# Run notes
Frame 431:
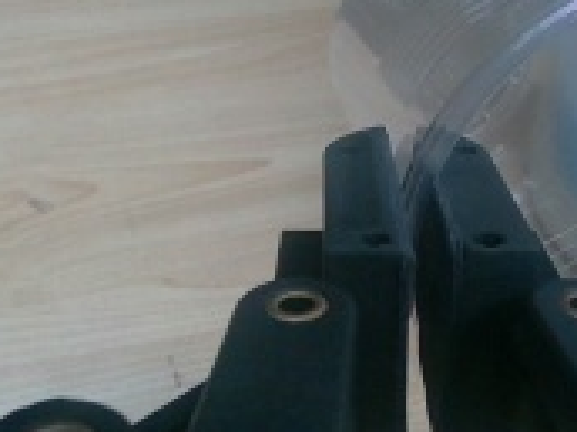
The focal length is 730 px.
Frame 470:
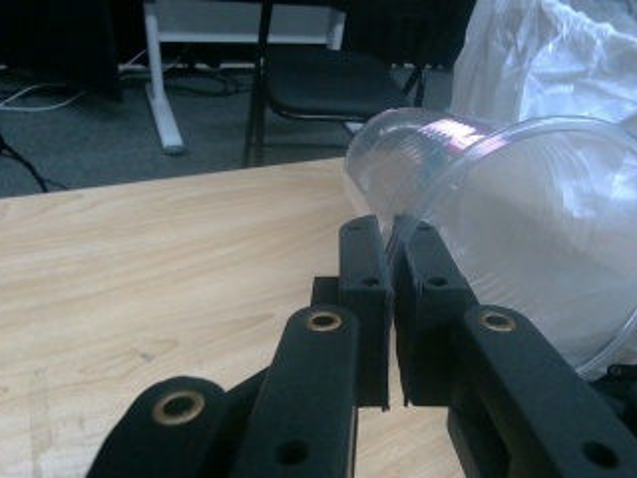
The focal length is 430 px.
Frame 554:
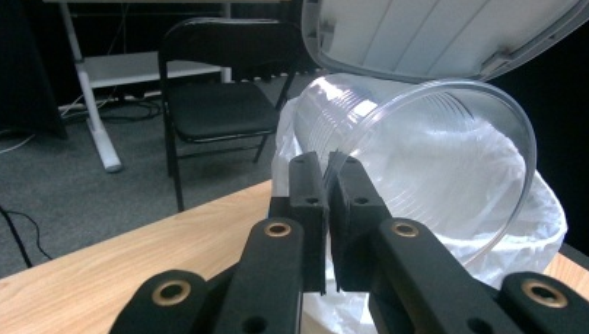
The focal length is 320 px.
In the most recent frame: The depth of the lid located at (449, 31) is 257 mm.
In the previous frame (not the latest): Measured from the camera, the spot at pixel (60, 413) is 266 mm away.
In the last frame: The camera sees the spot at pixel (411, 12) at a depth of 243 mm.
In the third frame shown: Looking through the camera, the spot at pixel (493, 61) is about 272 mm away.
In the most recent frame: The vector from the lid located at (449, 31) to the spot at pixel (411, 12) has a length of 40 mm.
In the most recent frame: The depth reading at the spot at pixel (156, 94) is 2092 mm.
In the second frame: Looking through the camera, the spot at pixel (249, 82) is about 2065 mm away.
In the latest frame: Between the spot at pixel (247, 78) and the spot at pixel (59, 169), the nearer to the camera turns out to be the spot at pixel (59, 169).
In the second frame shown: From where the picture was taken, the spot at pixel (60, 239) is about 368 mm away.
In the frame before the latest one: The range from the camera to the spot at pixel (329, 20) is 1855 mm.
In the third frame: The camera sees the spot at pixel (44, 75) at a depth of 1218 mm.
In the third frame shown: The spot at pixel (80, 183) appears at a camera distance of 1371 mm.
